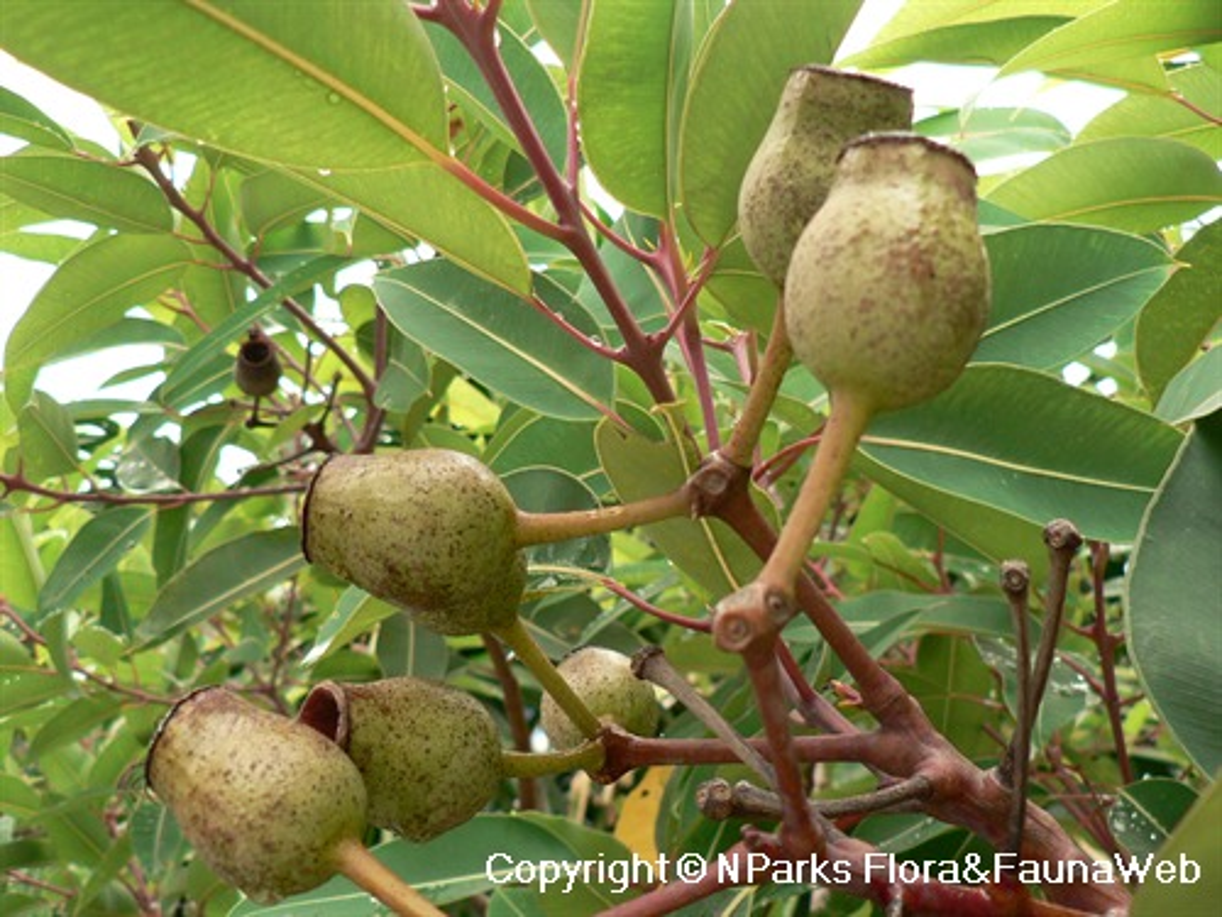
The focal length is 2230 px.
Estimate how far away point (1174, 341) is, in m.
0.44
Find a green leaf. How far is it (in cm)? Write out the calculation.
Position in the image: (1020, 460)
Edges: (859, 453), (1164, 468)
Size in the image = sqrt((1164 - 859)**2 + (468 - 453)**2) = 305 px
True size ~ 5.1 cm
Distance = focal length * true size / size in the image = 2230 * 5.1 / 305 = 37.3 cm
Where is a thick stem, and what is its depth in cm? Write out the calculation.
Position in the image: (817, 492)
Edges: (773, 588), (856, 402)
Size in the image = sqrt((856 - 773)**2 + (588 - 402)**2) = 204 px
True size ~ 2.4 cm
Distance = focal length * true size / size in the image = 2230 * 2.4 / 204 = 26.2 cm
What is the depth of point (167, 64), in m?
0.30
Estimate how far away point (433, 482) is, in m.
0.31
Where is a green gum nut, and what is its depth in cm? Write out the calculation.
Position in the image: (890, 275)
Edges: (868, 409), (915, 135)
Size in the image = sqrt((915 - 868)**2 + (409 - 135)**2) = 278 px
True size ~ 3.3 cm
Distance = focal length * true size / size in the image = 2230 * 3.3 / 278 = 26.5 cm
